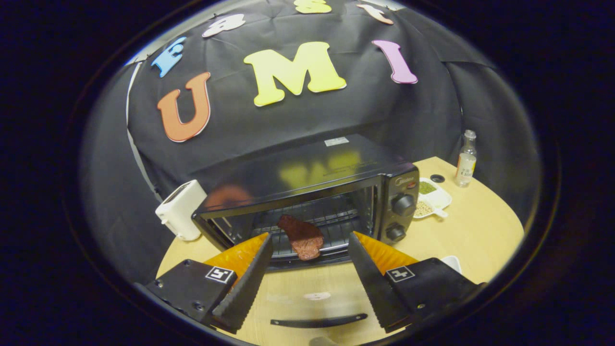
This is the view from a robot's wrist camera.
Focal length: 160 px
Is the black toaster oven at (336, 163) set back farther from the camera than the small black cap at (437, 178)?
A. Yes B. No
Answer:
B.
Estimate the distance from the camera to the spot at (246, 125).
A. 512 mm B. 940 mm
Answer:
A.
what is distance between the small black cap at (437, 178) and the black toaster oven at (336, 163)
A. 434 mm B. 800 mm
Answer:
A.
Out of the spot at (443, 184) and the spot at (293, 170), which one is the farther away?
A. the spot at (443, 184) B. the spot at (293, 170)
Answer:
A.
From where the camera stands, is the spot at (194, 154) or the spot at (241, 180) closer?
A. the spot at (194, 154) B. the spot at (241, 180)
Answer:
B.
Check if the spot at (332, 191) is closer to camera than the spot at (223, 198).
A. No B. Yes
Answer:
B.
